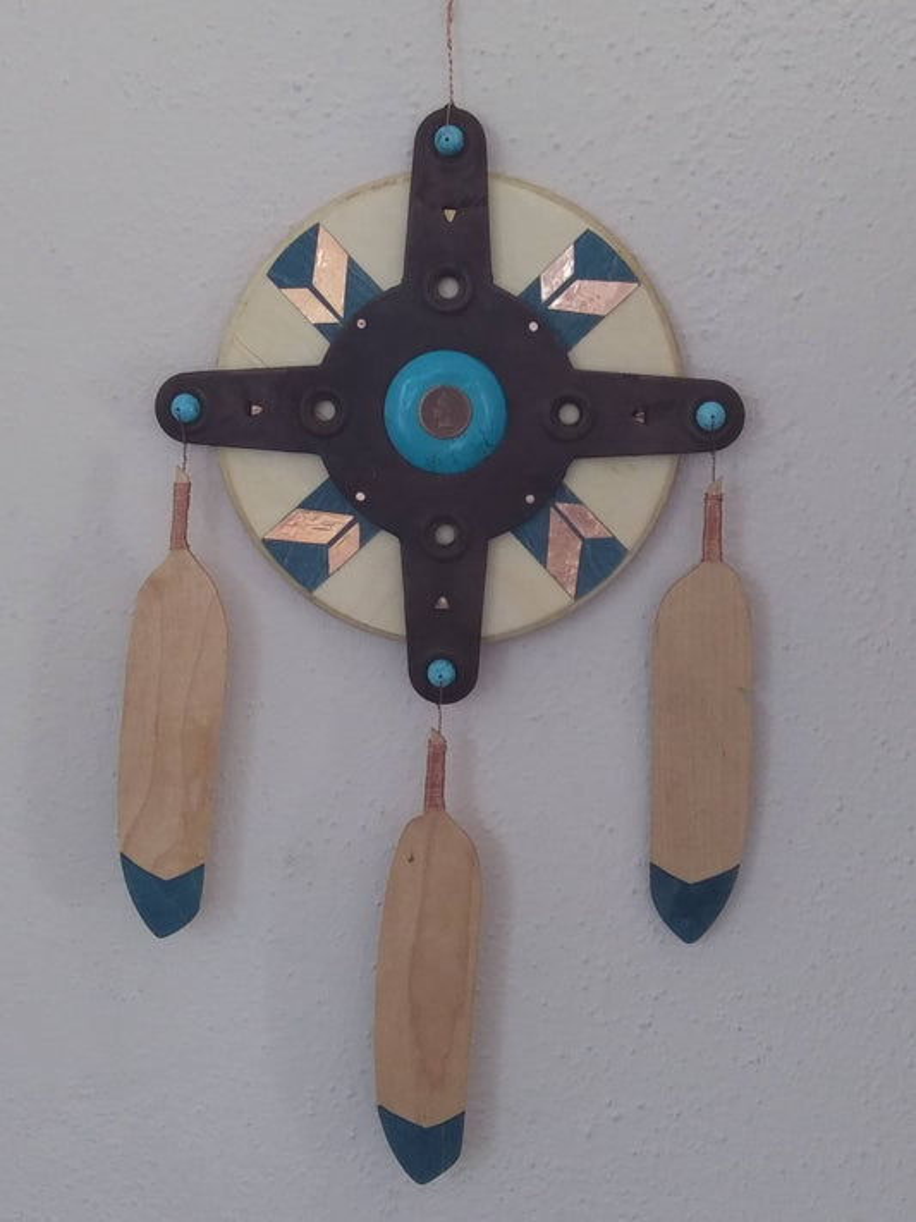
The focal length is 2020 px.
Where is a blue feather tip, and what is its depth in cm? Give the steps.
Pixel: (690, 901)
Endpoints: (655, 903), (727, 898)
Size in pixels = √((727 − 655)² + (903 − 898)²) = 72 px
Real size ≈ 3.0 cm
Distance from the camera = focal length × real size ÷ size in pixels = 2020 × 3.0 ÷ 72 = 84.2 cm
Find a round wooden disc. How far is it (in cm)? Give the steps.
Pixel: (562, 299)
Endpoints: (329, 609), (573, 207)
Size in pixels = √((573 − 329)² + (609 − 207)²) = 470 px
Real size ≈ 19.2 cm
Distance from the camera = focal length × real size ÷ size in pixels = 2020 × 19.2 ÷ 470 = 82.5 cm
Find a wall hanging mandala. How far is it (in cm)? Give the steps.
Pixel: (447, 535)
Endpoints: (413, 1171), (464, 114)
Size in pixels = √((464 − 413)² + (1171 − 114)²) = 1058 px
Real size ≈ 43.3 cm
Distance from the camera = focal length × real size ÷ size in pixels = 2020 × 43.3 ÷ 1058 = 82.7 cm
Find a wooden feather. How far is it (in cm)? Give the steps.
Pixel: (170, 731)
Endpoints: (160, 934), (184, 473)
Size in pixels = √((184 − 160)² + (934 − 473)²) = 462 px
Real size ≈ 19.1 cm
Distance from the camera = focal length × real size ÷ size in pixels = 2020 × 19.1 ÷ 462 = 83.5 cm
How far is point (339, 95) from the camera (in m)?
0.83
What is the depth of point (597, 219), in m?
0.82
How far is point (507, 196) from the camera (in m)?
0.82
